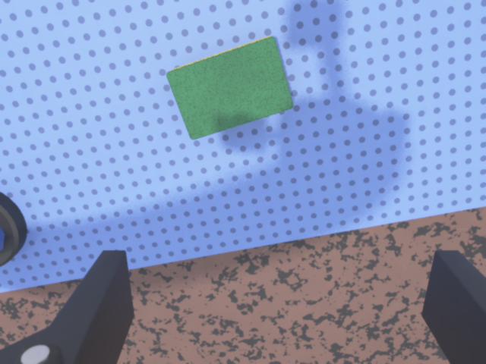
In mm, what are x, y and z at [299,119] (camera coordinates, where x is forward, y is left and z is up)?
(381, -53, 59)

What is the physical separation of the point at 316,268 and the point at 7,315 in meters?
0.36

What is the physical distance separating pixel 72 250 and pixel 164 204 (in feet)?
0.38

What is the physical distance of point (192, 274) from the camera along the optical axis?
0.44 meters

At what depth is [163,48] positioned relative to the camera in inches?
14.11

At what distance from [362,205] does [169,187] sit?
19.7 centimetres

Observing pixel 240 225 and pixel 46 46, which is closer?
pixel 46 46

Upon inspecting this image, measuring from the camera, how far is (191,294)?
0.45m

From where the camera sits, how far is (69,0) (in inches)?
13.56

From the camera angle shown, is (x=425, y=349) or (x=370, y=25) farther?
(x=425, y=349)

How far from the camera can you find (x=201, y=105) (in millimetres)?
346

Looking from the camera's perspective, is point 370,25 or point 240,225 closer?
point 370,25

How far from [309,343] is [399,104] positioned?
0.950 ft

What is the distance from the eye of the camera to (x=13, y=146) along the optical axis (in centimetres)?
39.2

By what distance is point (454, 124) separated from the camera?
0.38m

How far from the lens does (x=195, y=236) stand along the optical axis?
0.43 metres

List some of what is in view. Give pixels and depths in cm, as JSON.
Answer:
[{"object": "sponge", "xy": [231, 88], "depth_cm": 34.0}]

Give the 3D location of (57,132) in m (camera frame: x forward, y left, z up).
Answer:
(0.386, 0.176, 0.047)
